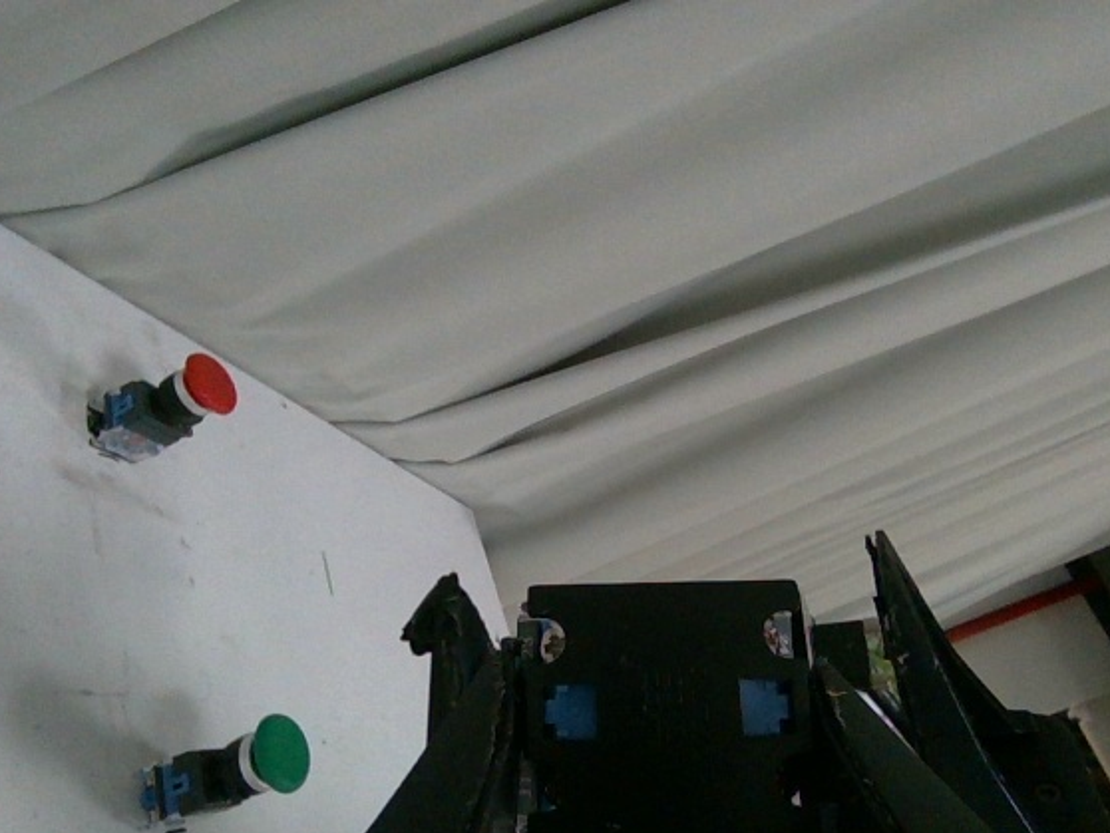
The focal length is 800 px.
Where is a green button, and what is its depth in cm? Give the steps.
Position in the image: (279, 754)
Edge pixels: (280, 714), (280, 792)
Span in pixels = 792 − 714 = 78 px
Physical span ≈ 3.7 cm
Distance = focal length × physical span ÷ span in pixels = 800 × 3.7 ÷ 78 = 37.9 cm
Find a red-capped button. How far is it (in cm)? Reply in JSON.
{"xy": [207, 378], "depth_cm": 44.9}
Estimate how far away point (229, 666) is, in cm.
48.1
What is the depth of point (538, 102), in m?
0.44
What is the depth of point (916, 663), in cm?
16.7
